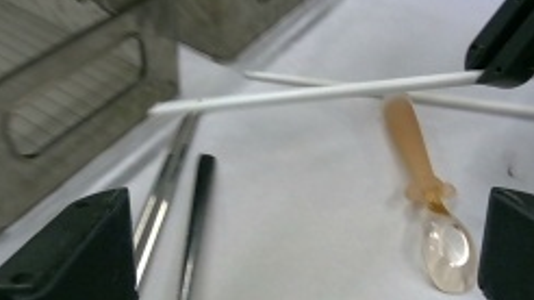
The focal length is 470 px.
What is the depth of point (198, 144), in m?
0.275
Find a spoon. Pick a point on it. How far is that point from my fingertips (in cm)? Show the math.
Where the fingertips would meet: at (311, 212), depth: about 11.4 cm
Spoon: at (452, 259), depth: about 23.6 cm
Ahead = object depth - fingertip depth = 23.6 - 11.4 = 12.2 cm
Right of the fingertips: about 8.2 cm
Down from the fingertips: about 3.2 cm
Total distance = sqrt(ahead^2 + right^2 + down^2) = sqrt(12.2^2 + 8.2^2 + 3.2^2) = 15.0 cm
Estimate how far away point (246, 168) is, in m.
0.266
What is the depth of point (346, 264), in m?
0.231
